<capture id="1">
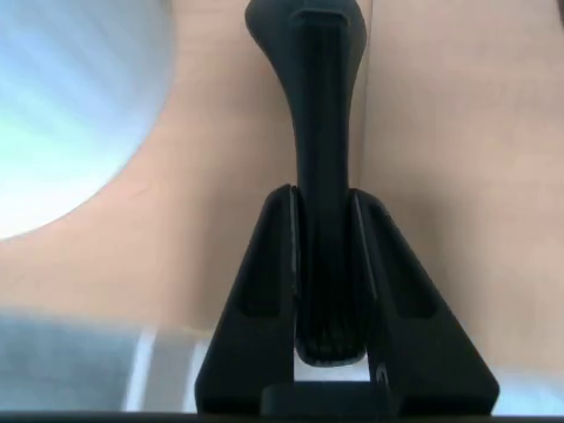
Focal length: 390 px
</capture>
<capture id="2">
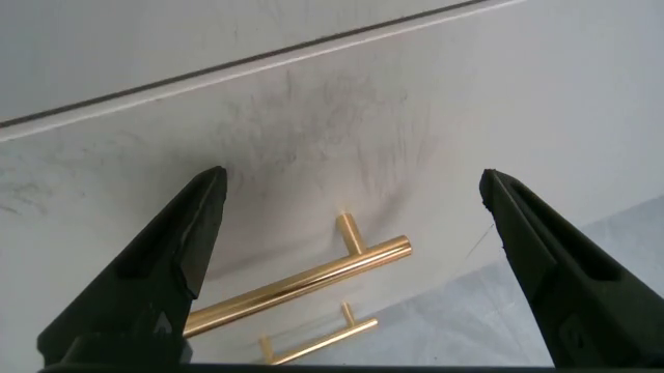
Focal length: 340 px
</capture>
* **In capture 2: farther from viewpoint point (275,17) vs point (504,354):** point (504,354)
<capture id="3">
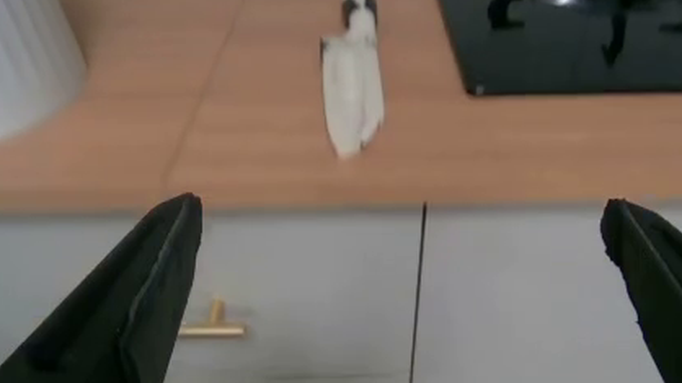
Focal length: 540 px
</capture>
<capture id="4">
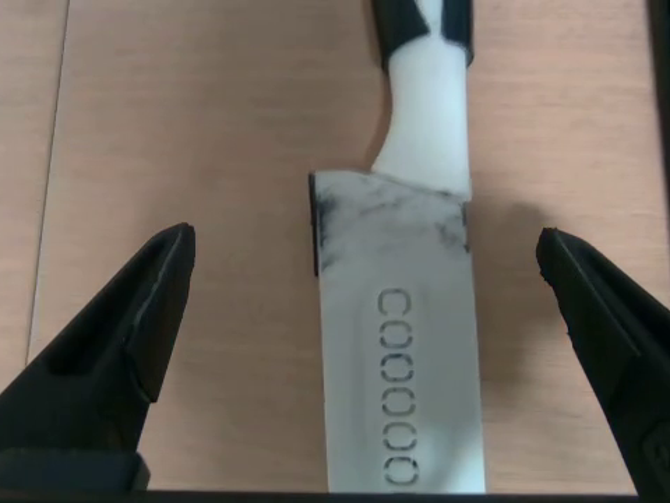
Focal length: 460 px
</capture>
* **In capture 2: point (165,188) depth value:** 140 mm
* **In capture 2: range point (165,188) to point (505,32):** 165 mm
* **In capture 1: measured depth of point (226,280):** 191 mm
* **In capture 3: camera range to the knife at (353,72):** 402 mm
